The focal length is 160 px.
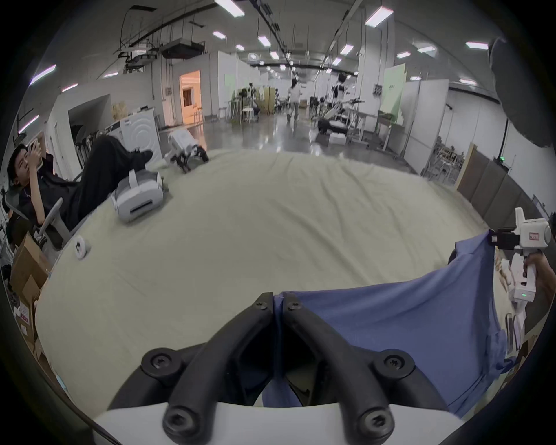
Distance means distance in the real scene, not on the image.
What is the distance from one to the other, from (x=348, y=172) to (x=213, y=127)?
16.290 ft

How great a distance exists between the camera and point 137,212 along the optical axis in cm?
36.6

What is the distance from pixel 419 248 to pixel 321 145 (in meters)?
2.90

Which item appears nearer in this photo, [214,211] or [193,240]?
[193,240]

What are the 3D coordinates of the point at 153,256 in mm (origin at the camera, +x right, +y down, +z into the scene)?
(-277, 74, 291)

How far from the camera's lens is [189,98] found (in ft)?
15.54

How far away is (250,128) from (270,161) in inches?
155.16

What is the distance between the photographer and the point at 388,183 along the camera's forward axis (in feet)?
1.99

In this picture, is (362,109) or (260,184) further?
(362,109)

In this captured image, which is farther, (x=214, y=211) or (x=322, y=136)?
(x=322, y=136)

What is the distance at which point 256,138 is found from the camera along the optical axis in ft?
10.01

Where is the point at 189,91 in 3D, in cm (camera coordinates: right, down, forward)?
(-357.1, -526.1, 453.8)

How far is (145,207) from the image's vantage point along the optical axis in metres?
0.38

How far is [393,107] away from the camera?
2274 millimetres

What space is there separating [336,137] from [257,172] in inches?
113.88

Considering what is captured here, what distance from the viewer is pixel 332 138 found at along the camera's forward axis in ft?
9.19

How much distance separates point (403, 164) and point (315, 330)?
3.58 metres

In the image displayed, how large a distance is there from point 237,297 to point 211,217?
0.22 metres

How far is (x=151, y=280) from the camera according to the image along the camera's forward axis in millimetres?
248

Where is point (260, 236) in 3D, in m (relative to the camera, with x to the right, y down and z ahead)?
(-0.039, 0.029, 0.353)

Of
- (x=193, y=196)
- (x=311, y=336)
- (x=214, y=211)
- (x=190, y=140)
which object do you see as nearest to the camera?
(x=311, y=336)

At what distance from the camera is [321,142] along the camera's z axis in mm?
2952

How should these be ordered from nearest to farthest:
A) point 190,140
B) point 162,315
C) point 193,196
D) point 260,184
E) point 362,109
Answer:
point 162,315 < point 193,196 < point 260,184 < point 190,140 < point 362,109
